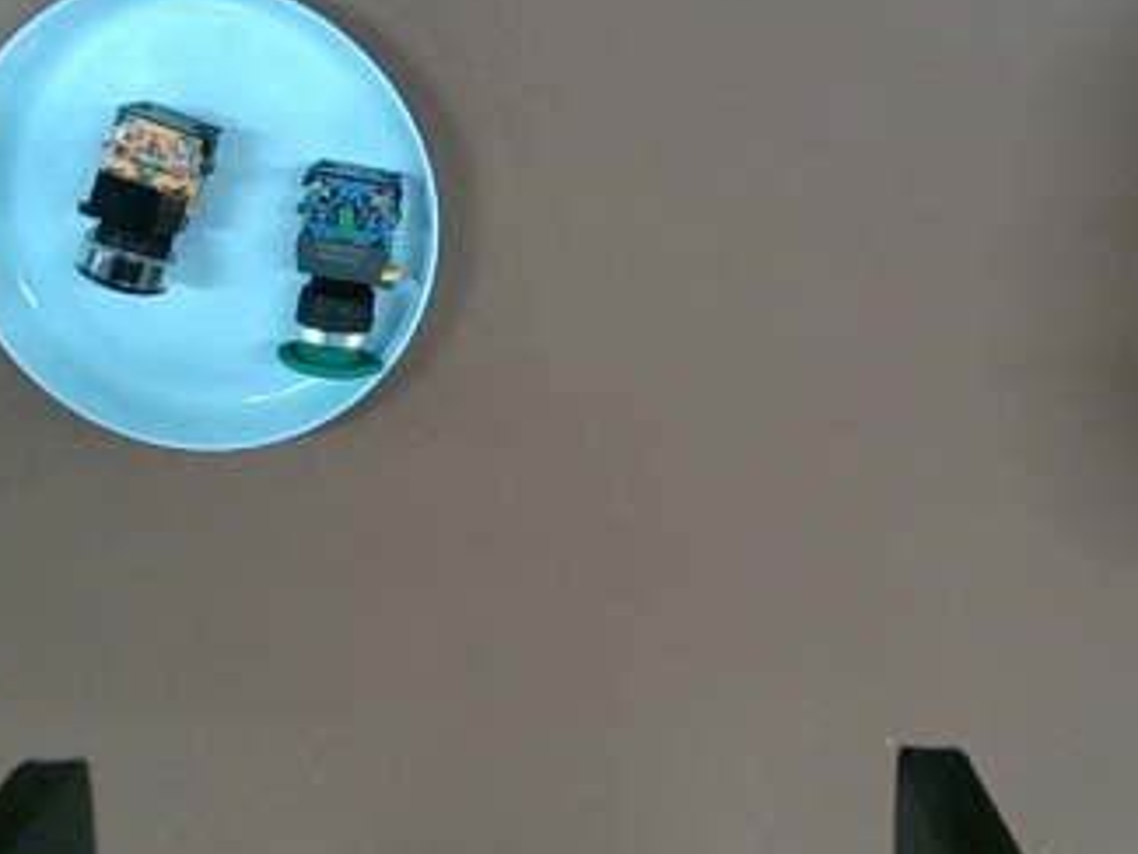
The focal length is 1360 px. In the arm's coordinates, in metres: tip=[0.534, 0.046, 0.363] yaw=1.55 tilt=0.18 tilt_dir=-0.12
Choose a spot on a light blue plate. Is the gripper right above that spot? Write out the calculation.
Light blue plate: at (176, 372)
Where the gripper would land: (578, 172)
Gap right in the picture ≈ -0.162 m
Gap up in the picture ≈ -0.076 m
Picture right, in the arm's axes = (cos(yaw), sin(yaw)) = (cos(1.55), sin(1.55)) = (0.021, 1.000)
Picture up, in the arm's axes = (-sin(yaw), cos(yaw)) = (-1.000, 0.021)
Move = gap right × picture right + gap up × picture up = -0.162 × (0.021, 1.000) + (-0.076) × (-1.000, 0.021) = (0.073, -0.164) m
Goal = tip + move = (0.534, 0.046) + (0.073, -0.164) = (0.607, -0.118) m
Distance to move = √(0.073² + (-0.164)²) = 0.180 m
Lined up (within 0.02 m)? 0.180 ≥ 0.02, so no
